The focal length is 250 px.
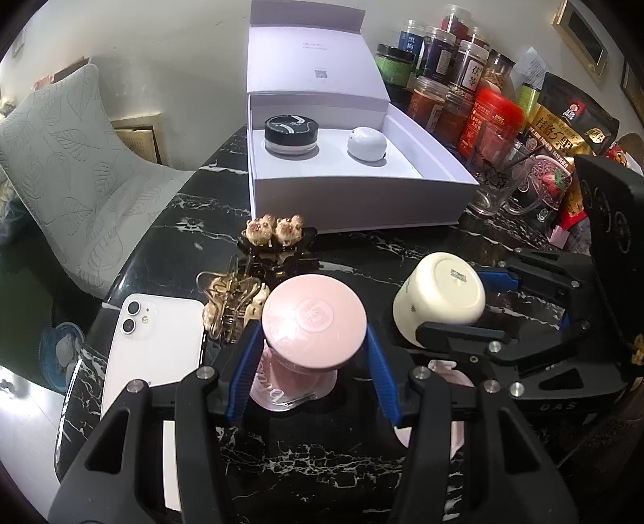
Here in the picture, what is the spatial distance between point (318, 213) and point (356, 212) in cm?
3.3

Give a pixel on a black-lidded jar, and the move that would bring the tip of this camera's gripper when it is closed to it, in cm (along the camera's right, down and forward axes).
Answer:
(291, 135), offset (-2.7, -17.5, 12.8)

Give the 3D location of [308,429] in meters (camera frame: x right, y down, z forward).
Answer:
(-0.003, 0.101, 0.121)

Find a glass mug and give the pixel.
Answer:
(499, 181)

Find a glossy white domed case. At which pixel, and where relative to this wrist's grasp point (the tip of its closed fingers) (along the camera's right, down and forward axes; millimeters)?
[367,144], offset (64, -172, 143)

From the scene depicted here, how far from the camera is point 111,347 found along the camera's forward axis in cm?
12.0

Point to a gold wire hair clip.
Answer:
(230, 302)

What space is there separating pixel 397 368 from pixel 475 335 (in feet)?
0.194

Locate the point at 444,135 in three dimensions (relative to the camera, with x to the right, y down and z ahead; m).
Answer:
(0.255, -0.239, 0.392)

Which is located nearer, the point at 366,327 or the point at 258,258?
the point at 366,327

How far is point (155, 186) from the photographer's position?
0.641 meters

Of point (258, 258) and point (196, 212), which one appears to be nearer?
point (258, 258)

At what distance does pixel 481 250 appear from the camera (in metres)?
0.235

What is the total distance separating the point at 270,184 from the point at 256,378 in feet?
0.406

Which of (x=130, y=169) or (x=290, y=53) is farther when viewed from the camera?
(x=130, y=169)

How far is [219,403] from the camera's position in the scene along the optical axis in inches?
2.58

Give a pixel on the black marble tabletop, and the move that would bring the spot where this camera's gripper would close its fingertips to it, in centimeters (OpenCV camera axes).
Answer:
(322, 456), offset (0.5, 8.1, -1.9)

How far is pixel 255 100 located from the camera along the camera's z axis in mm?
290

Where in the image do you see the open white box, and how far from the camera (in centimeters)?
(362,194), 18.8 centimeters

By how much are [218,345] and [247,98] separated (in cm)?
30.3

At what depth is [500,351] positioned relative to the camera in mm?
89

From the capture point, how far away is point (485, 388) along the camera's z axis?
6.1 centimetres

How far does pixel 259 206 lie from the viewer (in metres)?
0.175
